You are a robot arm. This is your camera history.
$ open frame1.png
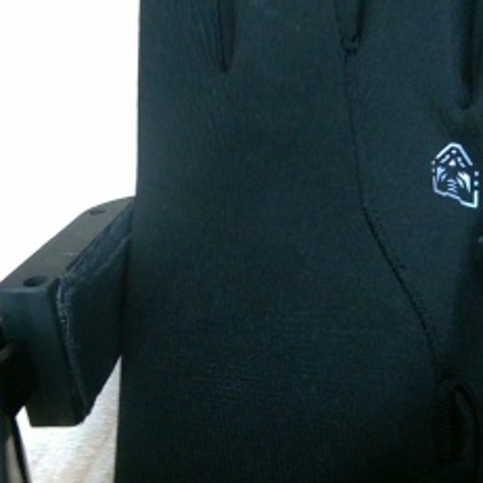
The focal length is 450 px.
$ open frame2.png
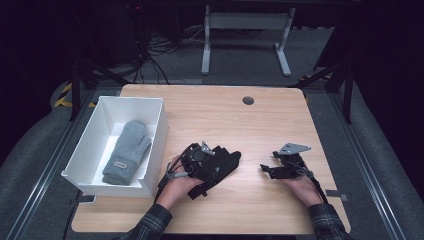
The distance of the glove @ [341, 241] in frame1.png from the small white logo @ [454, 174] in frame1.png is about 1.2 inches.
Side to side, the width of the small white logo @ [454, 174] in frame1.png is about 0.4 inches.
